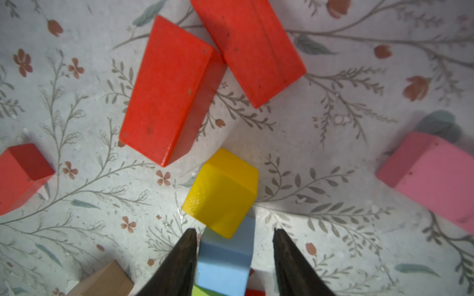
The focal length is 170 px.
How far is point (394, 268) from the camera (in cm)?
10.5
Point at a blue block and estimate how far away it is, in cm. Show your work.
Position in the image: (224, 259)
Edge pixels: (199, 250), (251, 258)
Size in the image = √((251 − 199)² + (258 − 250)²) = 53 px
Real size ≈ 2.9 cm
Distance = focal length × real size ÷ size in the image = 170 × 2.9 ÷ 53 = 9.3 cm
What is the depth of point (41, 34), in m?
0.114
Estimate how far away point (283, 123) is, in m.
0.099
